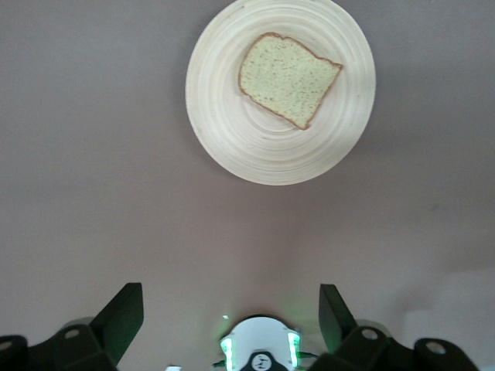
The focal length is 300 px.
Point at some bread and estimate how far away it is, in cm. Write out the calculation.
Pixel: (282, 76)
Edges: (246, 54), (322, 98)
Apparent size = √((322 - 246)² + (98 - 54)²) = 88 px
True size ≈ 14.1 cm
Distance = focal length · true size / apparent size = 300 · 14.1 / 88 = 48.1 cm
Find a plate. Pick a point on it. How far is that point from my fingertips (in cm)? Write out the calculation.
Where the fingertips would meet: at (231, 302), depth ≈ 16.4 cm
Plate: at (258, 146), depth ≈ 53.3 cm
Ahead = object depth - fingertip depth = 53.3 - 16.4 = 36.9 cm
Right of the fingertips ≈ 2.6 cm
Down from the fingertips ≈ -13.7 cm
Distance = √(ahead² + right² + down²) = √(36.9² + 2.6² + (-13.7)²) = 39.4 cm
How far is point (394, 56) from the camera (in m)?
0.50
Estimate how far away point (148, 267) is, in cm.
63.9
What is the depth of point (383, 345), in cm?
9.8
